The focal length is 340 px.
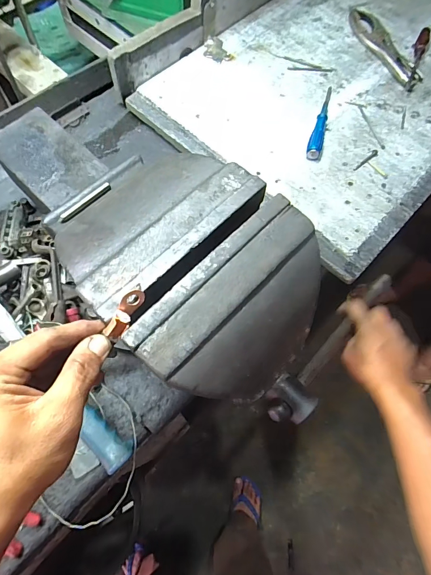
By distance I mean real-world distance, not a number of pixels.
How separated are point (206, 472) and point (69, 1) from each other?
1.62 metres

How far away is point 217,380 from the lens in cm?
28.0

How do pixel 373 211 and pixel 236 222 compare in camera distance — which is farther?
pixel 373 211

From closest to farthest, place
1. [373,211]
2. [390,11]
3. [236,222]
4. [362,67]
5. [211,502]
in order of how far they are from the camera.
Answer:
[236,222], [373,211], [362,67], [390,11], [211,502]

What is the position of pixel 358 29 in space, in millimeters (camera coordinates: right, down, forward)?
(342, -617, 804)

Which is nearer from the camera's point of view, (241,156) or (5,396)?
(5,396)

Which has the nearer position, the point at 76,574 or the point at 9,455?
the point at 9,455

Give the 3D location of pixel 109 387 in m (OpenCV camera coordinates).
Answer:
(-0.161, 0.151, 0.508)

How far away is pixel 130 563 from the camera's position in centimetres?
108.3

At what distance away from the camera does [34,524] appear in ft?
1.43

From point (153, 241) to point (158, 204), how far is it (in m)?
0.05

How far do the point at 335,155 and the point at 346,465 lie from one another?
1.13 metres

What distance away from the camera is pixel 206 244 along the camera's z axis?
29.6cm

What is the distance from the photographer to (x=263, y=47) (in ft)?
2.54

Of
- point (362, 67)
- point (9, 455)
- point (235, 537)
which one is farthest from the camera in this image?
point (235, 537)

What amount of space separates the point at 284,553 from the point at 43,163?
1.36 metres

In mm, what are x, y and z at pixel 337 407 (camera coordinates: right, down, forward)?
(475, 466, 1309)

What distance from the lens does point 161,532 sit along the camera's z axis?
3.636 feet

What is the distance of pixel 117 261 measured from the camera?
0.29 meters

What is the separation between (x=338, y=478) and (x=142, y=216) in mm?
1328

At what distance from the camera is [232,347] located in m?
0.28

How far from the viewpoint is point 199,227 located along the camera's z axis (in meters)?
0.30

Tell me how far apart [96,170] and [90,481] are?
430 mm
